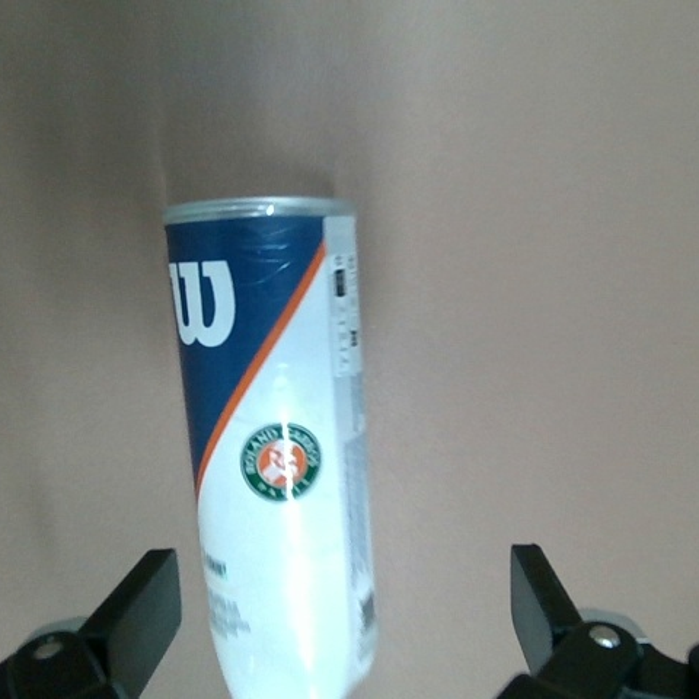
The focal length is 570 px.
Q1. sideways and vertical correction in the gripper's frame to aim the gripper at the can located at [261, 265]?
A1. 24 millimeters left, then 84 millimeters up

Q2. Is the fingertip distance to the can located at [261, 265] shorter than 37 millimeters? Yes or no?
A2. No

